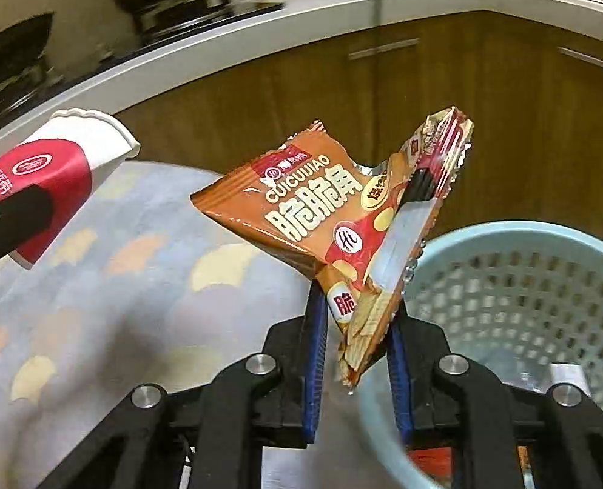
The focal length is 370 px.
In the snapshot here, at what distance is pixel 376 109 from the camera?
0.632 m

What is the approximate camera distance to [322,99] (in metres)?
0.582

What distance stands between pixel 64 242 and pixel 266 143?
1.168 ft

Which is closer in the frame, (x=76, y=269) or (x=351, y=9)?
(x=76, y=269)

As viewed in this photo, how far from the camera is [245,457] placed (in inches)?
2.34

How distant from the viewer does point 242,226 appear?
0.399 ft

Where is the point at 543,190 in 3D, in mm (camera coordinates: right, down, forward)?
(508, -105, 665)

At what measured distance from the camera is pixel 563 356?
0.332 metres

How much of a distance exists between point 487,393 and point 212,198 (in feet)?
0.333

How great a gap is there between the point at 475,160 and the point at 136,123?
733 mm

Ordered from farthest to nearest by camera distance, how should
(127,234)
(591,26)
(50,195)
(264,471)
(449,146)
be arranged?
(591,26) → (127,234) → (264,471) → (50,195) → (449,146)

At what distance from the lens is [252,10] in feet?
1.720

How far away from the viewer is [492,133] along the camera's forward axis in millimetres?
738

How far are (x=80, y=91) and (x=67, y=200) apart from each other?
0.397 m

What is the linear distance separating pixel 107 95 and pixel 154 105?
7.4 centimetres

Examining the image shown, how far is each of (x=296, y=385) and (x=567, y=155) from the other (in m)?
0.722

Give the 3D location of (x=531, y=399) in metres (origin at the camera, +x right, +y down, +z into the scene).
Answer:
(0.050, 0.037, 0.067)

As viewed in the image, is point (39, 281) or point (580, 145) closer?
point (39, 281)

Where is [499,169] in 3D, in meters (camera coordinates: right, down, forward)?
(0.458, -0.170, 0.772)

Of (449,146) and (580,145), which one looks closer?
(449,146)

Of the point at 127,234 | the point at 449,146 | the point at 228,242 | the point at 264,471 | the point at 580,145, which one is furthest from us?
the point at 580,145

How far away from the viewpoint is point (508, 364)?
0.394 meters

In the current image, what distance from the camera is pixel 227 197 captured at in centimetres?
12.7
